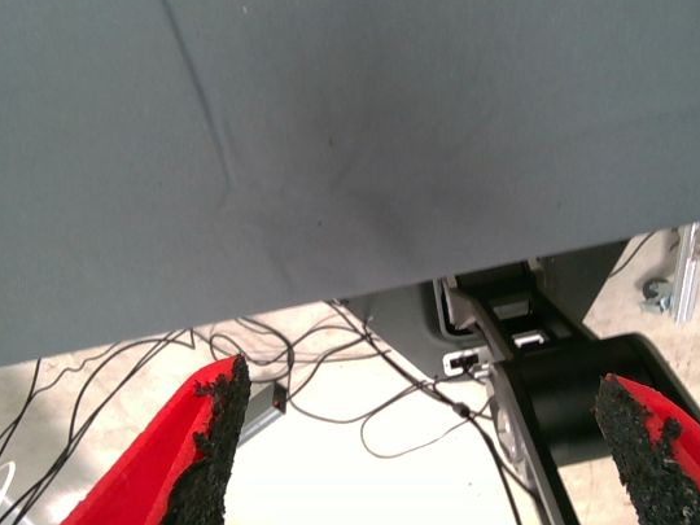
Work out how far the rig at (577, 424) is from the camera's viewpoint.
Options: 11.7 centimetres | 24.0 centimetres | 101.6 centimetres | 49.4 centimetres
49.4 centimetres
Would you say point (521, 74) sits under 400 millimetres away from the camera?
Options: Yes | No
Yes
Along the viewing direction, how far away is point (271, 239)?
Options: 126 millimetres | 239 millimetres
239 millimetres
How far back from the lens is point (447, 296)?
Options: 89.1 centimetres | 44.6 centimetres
89.1 centimetres
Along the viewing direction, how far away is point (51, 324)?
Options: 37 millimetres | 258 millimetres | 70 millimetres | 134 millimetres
258 millimetres
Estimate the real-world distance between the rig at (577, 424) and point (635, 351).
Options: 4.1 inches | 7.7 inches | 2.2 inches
4.1 inches
